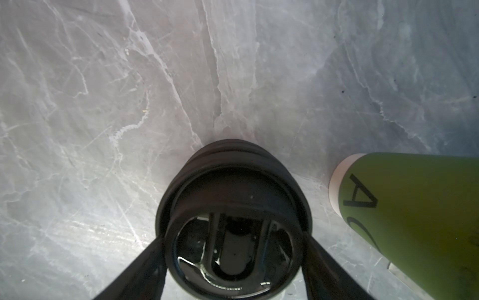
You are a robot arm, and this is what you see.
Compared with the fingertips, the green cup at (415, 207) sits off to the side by 0.092 m right.
